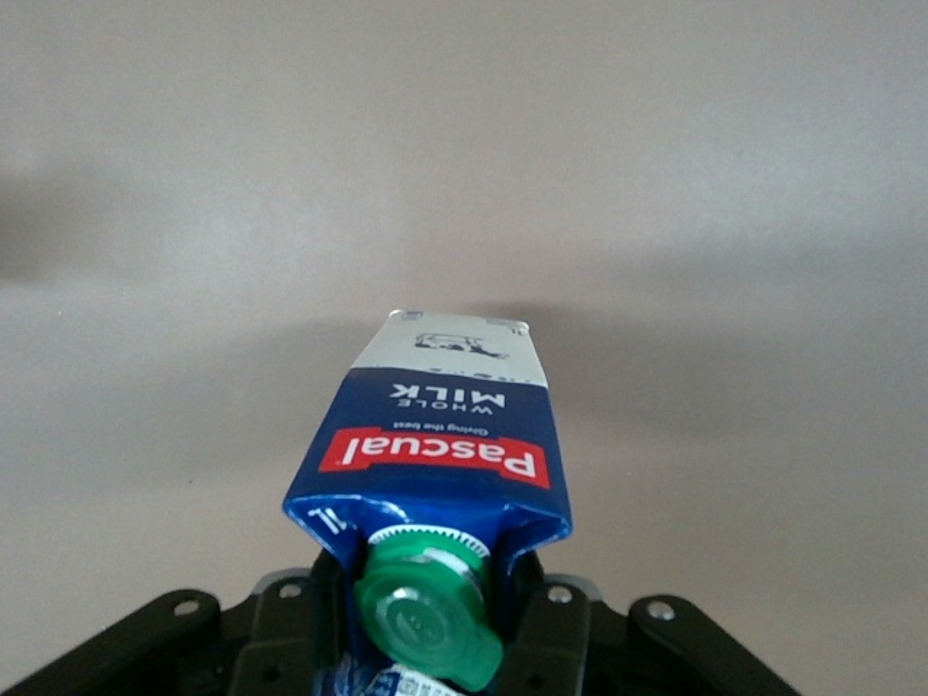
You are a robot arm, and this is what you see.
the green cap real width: 29 mm
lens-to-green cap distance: 117 mm
